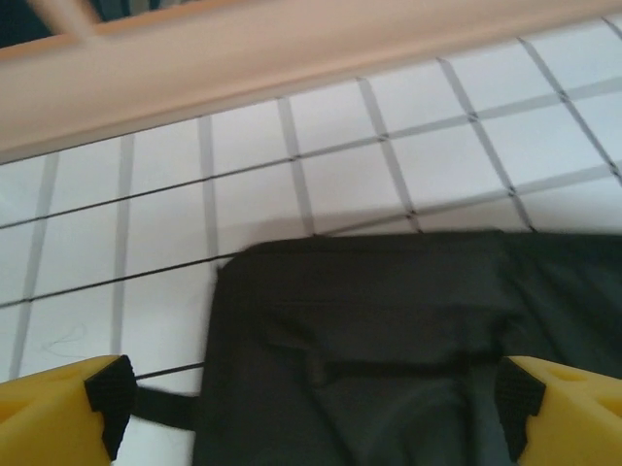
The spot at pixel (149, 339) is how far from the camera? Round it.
35 cm
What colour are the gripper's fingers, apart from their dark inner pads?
The gripper's fingers are yellow.
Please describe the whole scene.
A piece of dark fabric lies on a white surface marked with a grid of grey and dark lines. A pale, wood-like bar runs across the top of the view. Two gripper fingers reach in from the lower left and right edges.
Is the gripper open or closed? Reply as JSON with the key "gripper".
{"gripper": "open"}
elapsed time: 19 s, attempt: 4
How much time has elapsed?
The elapsed time is 19 seconds.
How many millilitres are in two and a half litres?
2,500 millilitres
